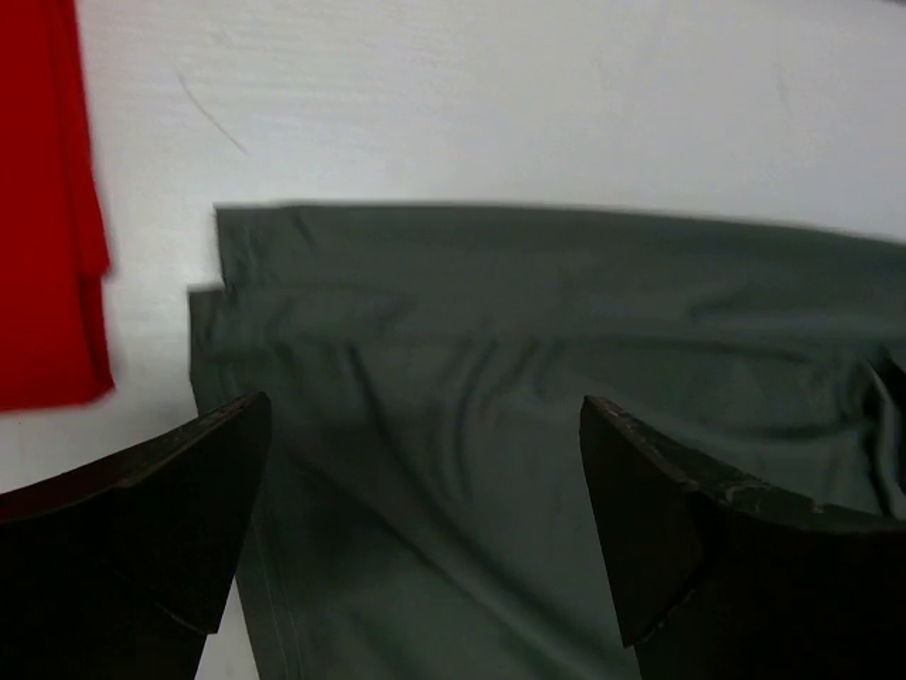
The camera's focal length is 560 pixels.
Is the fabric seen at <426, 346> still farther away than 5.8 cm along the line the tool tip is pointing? Yes.
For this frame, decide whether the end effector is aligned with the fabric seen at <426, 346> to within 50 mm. No.
